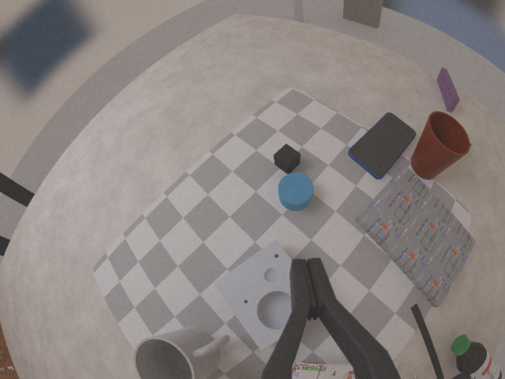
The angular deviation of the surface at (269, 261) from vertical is 90°.
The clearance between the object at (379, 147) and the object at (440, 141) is 1.5cm.
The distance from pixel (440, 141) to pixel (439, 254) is 18.6cm.
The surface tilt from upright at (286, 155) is 90°.
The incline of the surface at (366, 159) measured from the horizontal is 0°.
